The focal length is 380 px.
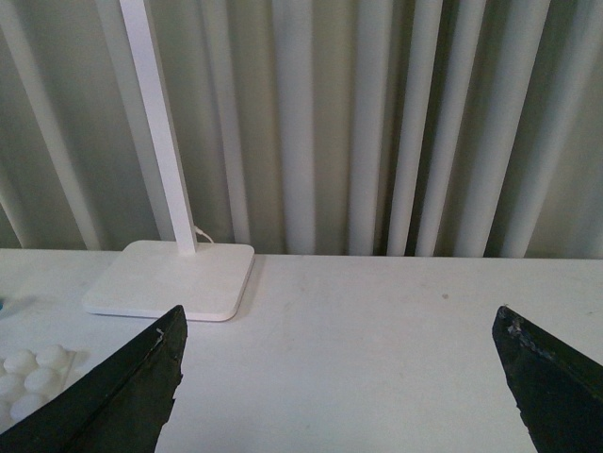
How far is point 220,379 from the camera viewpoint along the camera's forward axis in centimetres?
39.6

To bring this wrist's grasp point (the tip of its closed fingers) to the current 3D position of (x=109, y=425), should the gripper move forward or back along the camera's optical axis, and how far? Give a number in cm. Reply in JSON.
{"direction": "back", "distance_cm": 3.3}

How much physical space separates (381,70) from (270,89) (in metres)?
0.152

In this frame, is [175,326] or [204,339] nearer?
[175,326]

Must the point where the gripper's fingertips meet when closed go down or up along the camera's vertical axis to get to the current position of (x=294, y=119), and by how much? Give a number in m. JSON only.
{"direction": "up", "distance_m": 0.179}

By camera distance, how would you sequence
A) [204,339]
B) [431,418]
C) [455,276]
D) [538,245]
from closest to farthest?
[431,418] < [204,339] < [455,276] < [538,245]

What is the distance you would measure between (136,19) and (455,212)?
19.64 inches

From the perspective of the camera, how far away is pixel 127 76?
0.503m

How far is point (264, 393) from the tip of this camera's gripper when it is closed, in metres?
0.319

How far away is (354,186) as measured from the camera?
0.570 m

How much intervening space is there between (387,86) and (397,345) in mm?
335

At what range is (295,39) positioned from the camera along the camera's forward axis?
476 mm

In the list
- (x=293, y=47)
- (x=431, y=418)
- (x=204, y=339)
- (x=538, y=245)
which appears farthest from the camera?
(x=538, y=245)

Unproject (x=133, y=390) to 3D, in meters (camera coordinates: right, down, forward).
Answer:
(-0.033, 0.032, 0.074)

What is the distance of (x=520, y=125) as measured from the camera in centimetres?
51.5

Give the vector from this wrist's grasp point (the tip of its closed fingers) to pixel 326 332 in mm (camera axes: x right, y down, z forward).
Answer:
(22, 100, 352)

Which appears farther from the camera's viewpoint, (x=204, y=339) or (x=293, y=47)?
(x=293, y=47)

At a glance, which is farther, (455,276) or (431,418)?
(455,276)

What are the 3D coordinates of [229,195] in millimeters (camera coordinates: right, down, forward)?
(-114, -56, 593)

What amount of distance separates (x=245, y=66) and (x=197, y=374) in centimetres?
39.5

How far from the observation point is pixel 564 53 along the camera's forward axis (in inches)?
17.79

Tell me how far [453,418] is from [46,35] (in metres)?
0.678

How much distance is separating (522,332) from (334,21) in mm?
480

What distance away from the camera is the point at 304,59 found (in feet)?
1.596

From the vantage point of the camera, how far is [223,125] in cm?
53.8

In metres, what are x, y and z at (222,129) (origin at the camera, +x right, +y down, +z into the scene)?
(-0.114, -0.146, 0.540)

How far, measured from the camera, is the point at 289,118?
20.86 inches
